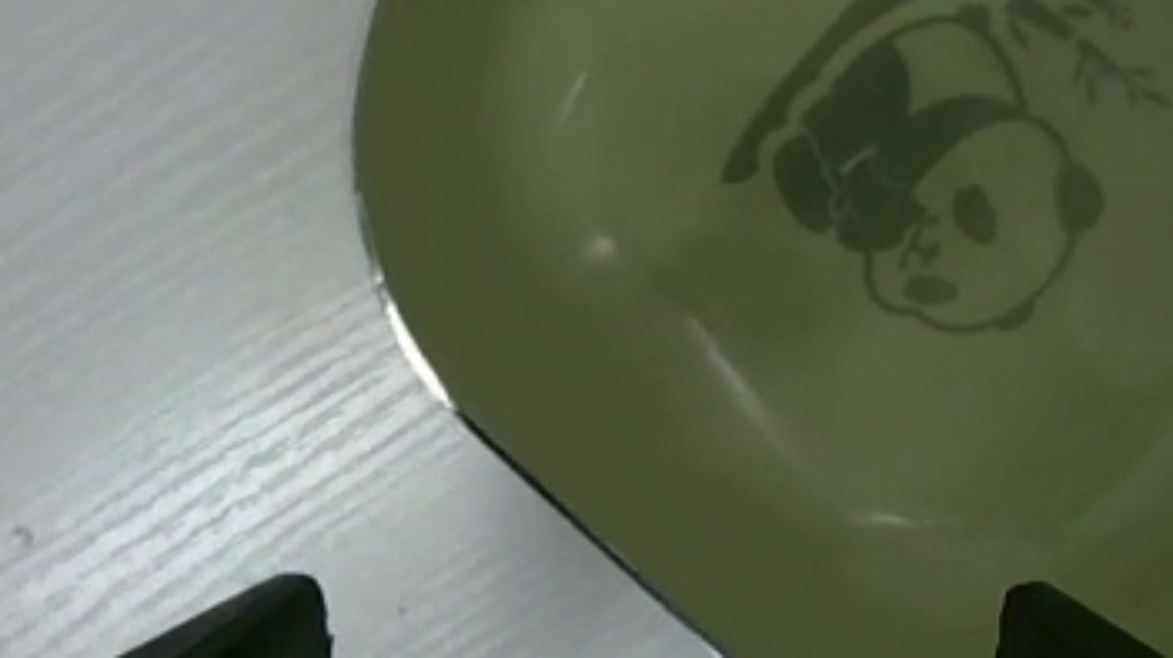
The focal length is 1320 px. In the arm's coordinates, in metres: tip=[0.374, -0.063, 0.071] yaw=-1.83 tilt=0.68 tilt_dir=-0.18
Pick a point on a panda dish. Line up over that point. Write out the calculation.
Panda dish: at (1014, 185)
Where the gripper would land: (680, 536)
Error right in the image: about 0.046 m
Error up in the image: about 0.047 m
Image right, in the arm's axes = (cos(yaw), sin(yaw)) = (cos(-1.83), sin(-1.83)) = (-0.256, -0.967)
Image up, in the arm's axes = (-sin(yaw), cos(yaw)) = (0.967, -0.256)
Move = error right * image right + error up * image up = 0.046 * (-0.256, -0.967) + 0.047 * (0.967, -0.256) = (0.034, -0.057) m
Target = tip + move = (0.374, -0.063) + (0.034, -0.057) = (0.408, -0.120) m
Length of the move = sqrt(0.034^2 + (-0.057)^2) = 0.066 m
Already lined up (within 0.02 m)? 0.066 >= 0.02, so no
